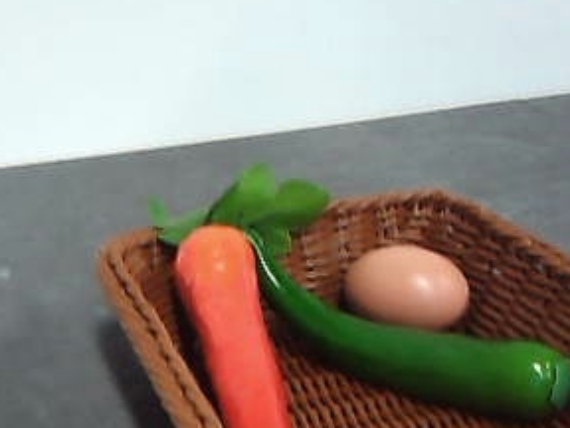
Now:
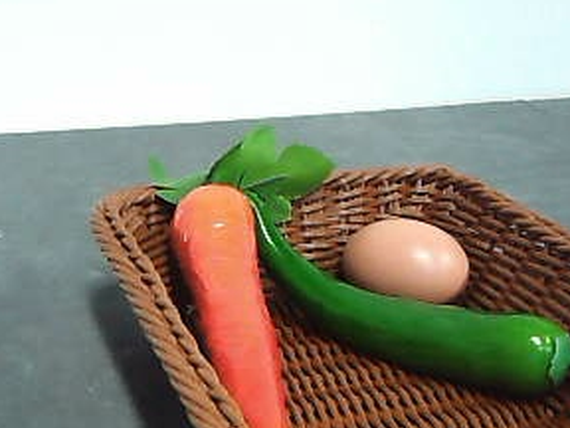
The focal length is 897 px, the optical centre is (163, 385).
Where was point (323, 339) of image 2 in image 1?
[328, 370]
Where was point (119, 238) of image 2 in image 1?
[123, 286]
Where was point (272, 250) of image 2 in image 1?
[273, 285]
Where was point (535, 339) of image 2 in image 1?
[536, 366]
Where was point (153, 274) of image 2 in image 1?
[157, 323]
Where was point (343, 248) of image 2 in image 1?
[344, 276]
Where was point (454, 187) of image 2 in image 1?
[450, 209]
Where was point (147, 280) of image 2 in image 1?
[152, 330]
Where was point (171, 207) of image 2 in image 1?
[172, 248]
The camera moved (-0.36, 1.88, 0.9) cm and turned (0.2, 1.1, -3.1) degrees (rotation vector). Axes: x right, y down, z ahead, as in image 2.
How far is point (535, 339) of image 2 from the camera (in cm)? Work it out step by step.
Match in image 1: (536, 366)
Lens distortion: small
Without the rotation = (536, 366) rotated by (-0.2, -1.1, 3.1) degrees = (516, 389)
Disparity in y = 389 − 339 = 50 px
Pixels from centre = 389 − 385 = 4 px
Depth = (focal length × move down − pixels from centre × move ahead) / disparity = (897 × 1.88 − 4 × 0.9) / 50 = (1686.36 − 3.6) / 50 = 1682.76 / 50 = 33.7 cm
